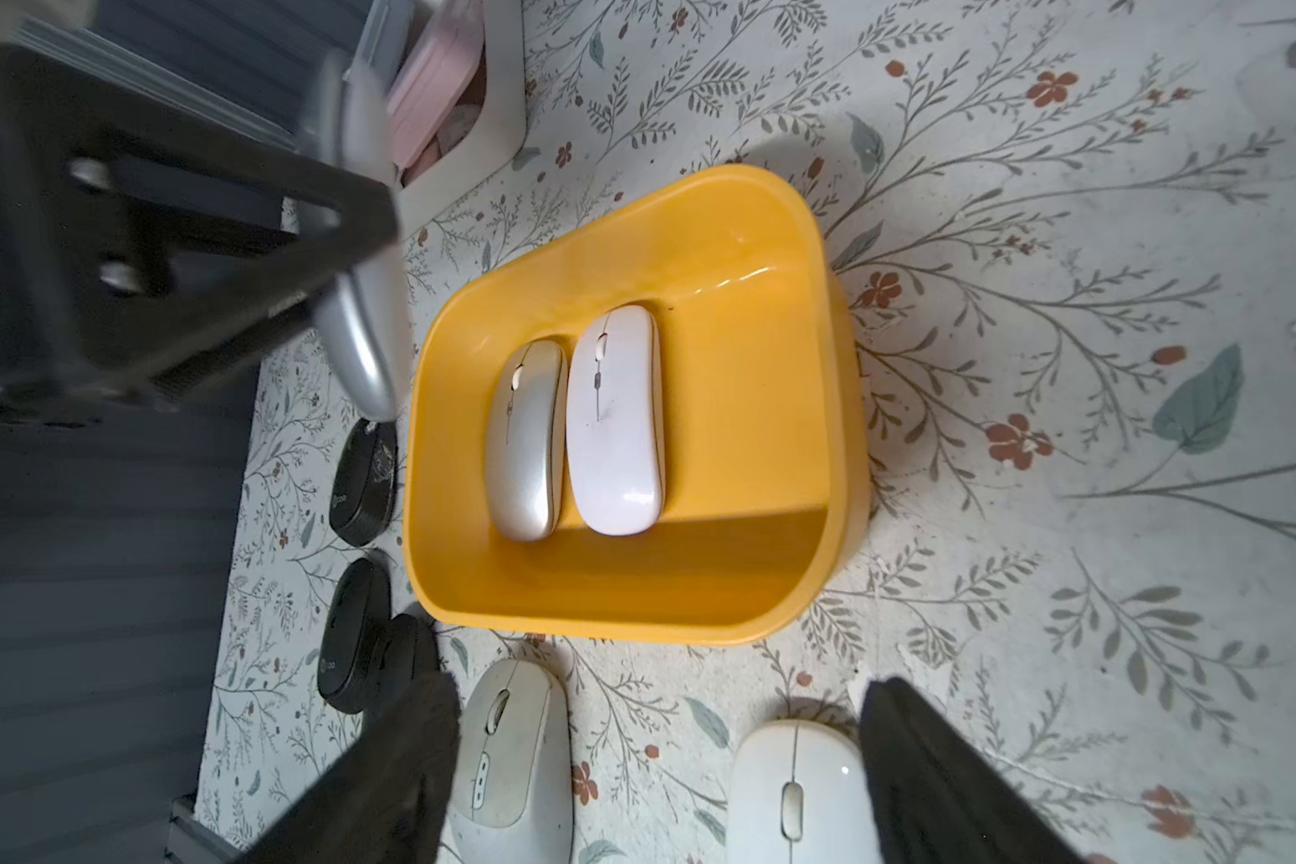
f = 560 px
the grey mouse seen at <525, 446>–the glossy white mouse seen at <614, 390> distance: 2.8 inches
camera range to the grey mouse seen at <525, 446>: 12.6 inches
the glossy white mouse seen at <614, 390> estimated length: 4.3 inches
